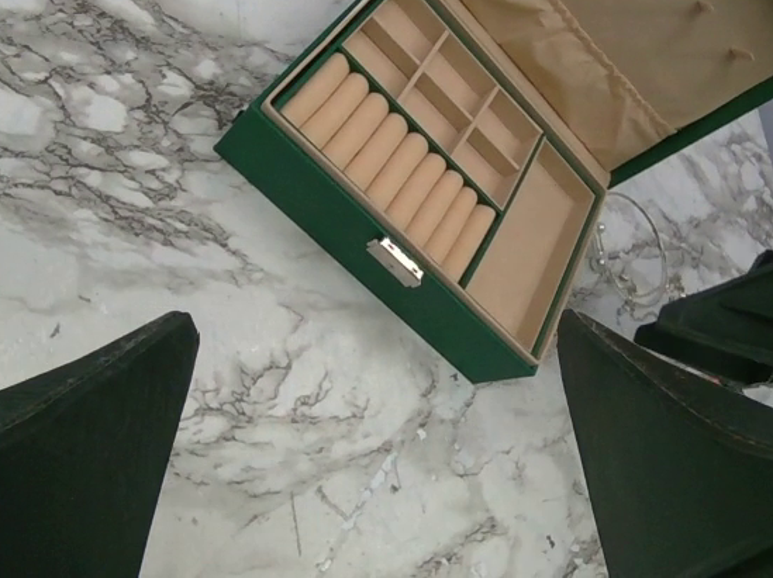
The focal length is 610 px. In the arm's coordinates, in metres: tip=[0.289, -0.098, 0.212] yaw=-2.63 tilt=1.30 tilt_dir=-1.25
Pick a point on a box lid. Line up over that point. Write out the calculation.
Box lid: at (641, 0)
Where the gripper would land: (161, 403)
Error right in the image ≈ 0.226 m
Error up in the image ≈ 0.252 m
Image right, in the arm's axes = (cos(yaw), sin(yaw)) = (cos(-2.63), sin(-2.63)) = (-0.872, -0.490)
Image up, in the arm's axes = (-sin(yaw), cos(yaw)) = (0.490, -0.872)
Move = error right · image right + error up · image up = 0.226 · (-0.872, -0.490) + 0.252 · (0.490, -0.872) = (-0.074, -0.330) m
Goal = tip + move = (0.289, -0.098) + (-0.074, -0.330) = (0.215, -0.428) m
Length of the move = √((-0.074)² + (-0.330)²) = 0.338 m
Already lined up (within 0.02 m)? 0.338 ≥ 0.02, so no
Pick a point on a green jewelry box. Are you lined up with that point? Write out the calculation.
Green jewelry box: at (570, 33)
Where the gripper would land: (161, 403)
Error right in the image ≈ 0.208 m
Error up in the image ≈ 0.247 m
Image right, in the arm's axes = (cos(yaw), sin(yaw)) = (cos(-2.63), sin(-2.63)) = (-0.872, -0.490)
Image up, in the arm's axes = (-sin(yaw), cos(yaw)) = (0.490, -0.872)
Move = error right · image right + error up · image up = 0.208 · (-0.872, -0.490) + 0.247 · (0.490, -0.872) = (-0.060, -0.317) m
Goal = tip + move = (0.289, -0.098) + (-0.060, -0.317) = (0.229, -0.415) m
Length of the move = √((-0.060)² + (-0.317)²) = 0.323 m
Lined up (within 0.02 m)? 0.323 ≥ 0.02, so no
